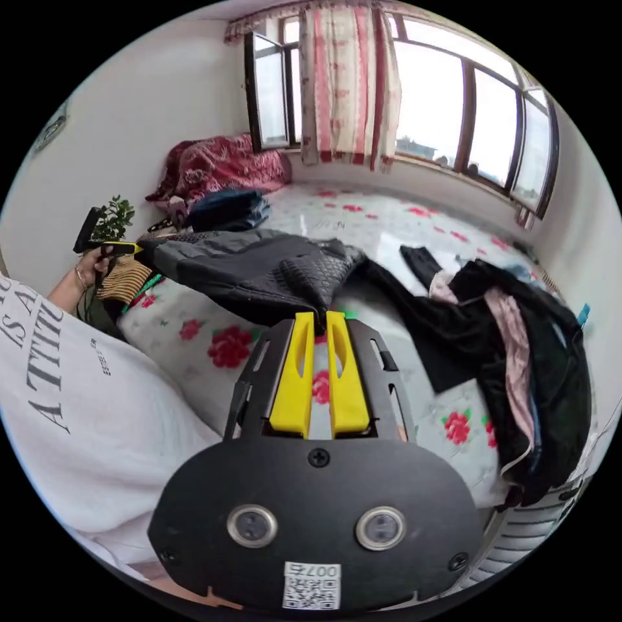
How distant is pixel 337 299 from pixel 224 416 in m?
0.418

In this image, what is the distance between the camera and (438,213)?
1170mm

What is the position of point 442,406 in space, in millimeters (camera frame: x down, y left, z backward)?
(202, -297, -325)

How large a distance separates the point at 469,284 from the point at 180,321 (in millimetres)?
961

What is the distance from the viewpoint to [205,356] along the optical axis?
0.422 metres

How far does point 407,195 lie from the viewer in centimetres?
135.5

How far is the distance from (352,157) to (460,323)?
1686mm

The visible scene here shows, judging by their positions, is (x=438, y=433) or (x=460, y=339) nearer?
(x=438, y=433)

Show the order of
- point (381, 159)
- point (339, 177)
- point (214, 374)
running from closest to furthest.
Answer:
point (214, 374) → point (381, 159) → point (339, 177)

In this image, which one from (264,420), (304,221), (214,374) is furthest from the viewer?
(304,221)

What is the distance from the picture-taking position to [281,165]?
145.9cm

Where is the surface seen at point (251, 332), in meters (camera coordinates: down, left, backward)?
(0.038, 0.164, -0.468)

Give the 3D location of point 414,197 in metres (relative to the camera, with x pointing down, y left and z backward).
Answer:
(-1.123, -0.954, -1.342)

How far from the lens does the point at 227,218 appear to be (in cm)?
73.6

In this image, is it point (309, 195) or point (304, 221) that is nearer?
point (304, 221)

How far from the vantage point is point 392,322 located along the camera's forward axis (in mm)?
475

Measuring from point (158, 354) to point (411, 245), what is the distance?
1.104m

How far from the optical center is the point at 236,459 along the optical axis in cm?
4.3

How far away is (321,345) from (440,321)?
0.369m

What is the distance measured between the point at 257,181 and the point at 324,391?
1715 mm

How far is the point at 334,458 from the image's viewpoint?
0.044 m

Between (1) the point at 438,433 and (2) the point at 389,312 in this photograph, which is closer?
(1) the point at 438,433

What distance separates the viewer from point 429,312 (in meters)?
0.482
